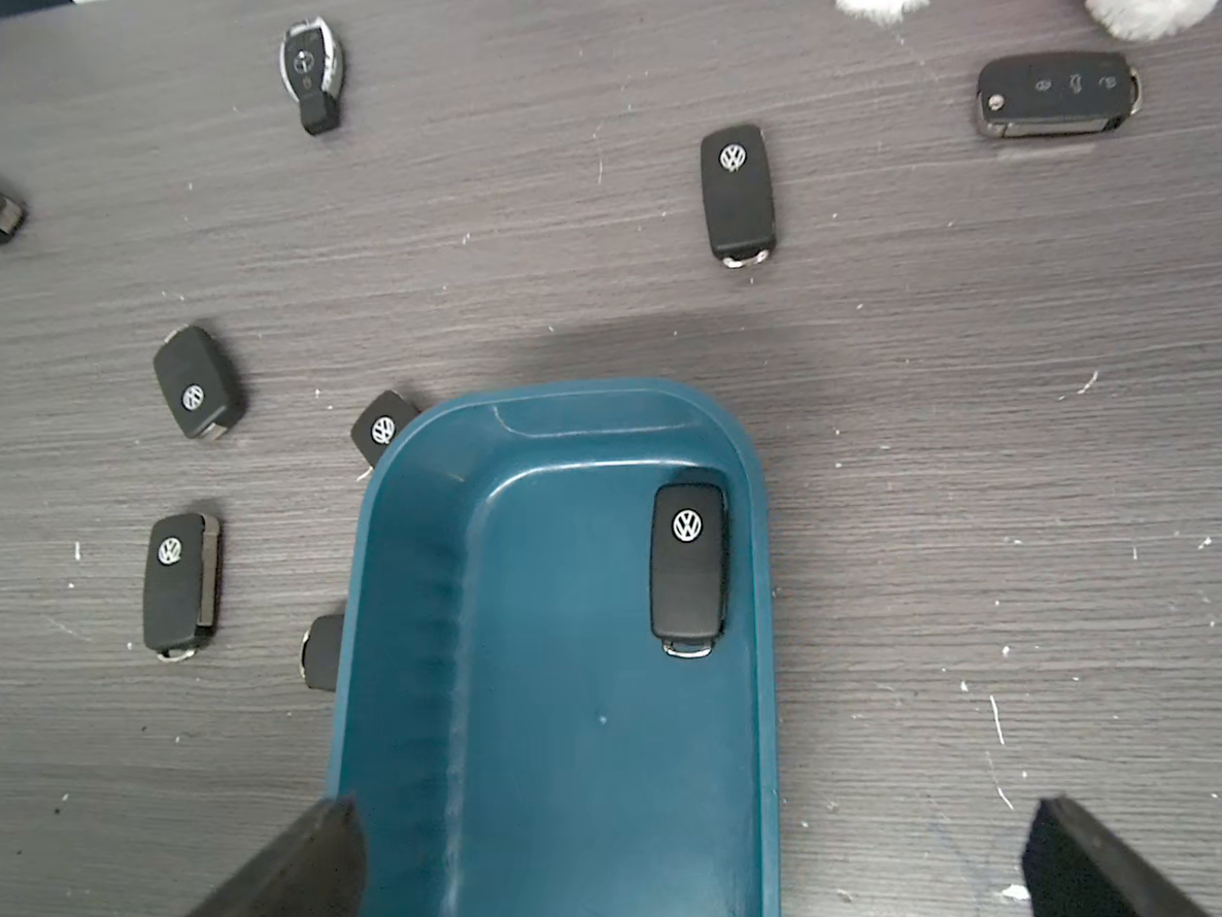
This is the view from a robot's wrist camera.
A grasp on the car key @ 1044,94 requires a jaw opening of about 3.7 cm.
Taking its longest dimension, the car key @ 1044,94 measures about 7.1 cm.
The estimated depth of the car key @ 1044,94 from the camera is 31.8 cm.
